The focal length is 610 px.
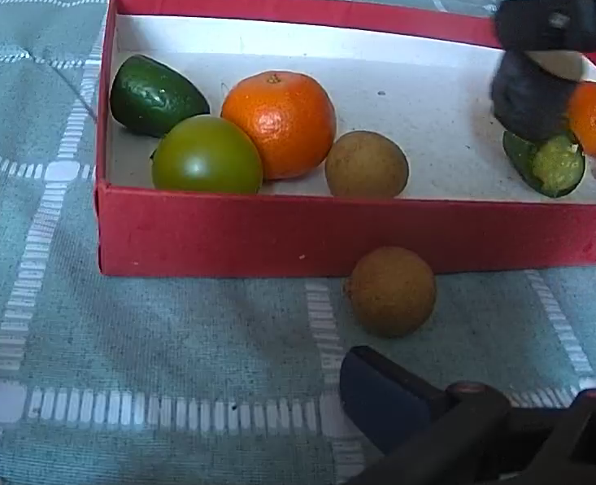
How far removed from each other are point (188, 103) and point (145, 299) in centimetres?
9.2

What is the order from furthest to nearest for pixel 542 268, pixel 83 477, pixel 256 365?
pixel 542 268 > pixel 256 365 > pixel 83 477

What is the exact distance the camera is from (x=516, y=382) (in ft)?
0.583

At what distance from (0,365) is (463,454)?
0.392 ft

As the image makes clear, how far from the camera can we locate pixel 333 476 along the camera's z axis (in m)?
0.144

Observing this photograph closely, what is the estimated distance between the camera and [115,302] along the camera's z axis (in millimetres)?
172

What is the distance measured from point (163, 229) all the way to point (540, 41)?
0.389 feet

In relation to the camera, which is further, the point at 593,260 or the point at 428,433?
the point at 593,260

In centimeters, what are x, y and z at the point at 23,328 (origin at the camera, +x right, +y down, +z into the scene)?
(-7.6, 2.5, 15.6)

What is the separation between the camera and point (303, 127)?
0.708 ft

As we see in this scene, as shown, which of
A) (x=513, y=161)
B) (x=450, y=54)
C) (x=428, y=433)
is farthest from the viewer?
(x=450, y=54)

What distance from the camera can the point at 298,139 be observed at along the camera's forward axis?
0.216 metres

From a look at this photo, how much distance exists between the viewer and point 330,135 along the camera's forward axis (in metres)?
0.227

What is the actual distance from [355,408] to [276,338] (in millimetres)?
42

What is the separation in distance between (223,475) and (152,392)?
0.030 metres

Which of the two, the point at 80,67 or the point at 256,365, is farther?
the point at 80,67

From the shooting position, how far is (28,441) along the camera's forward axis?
5.13 inches

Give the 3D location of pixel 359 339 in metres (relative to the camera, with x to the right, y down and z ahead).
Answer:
(0.019, 0.029, 0.181)

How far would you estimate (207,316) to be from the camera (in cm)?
17.6

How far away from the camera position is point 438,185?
0.840 feet

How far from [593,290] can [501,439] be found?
0.505 ft

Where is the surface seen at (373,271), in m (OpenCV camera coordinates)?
(0.022, 0.008, 0.177)
